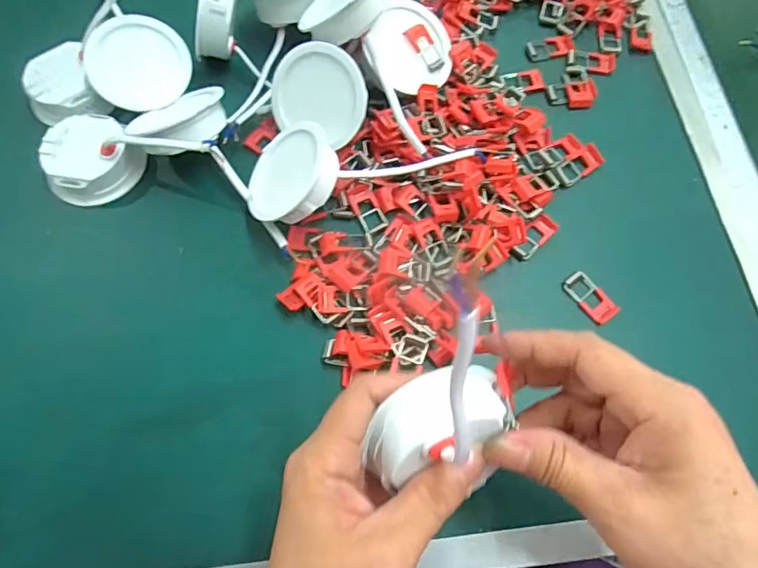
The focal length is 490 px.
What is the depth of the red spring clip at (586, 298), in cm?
32.7
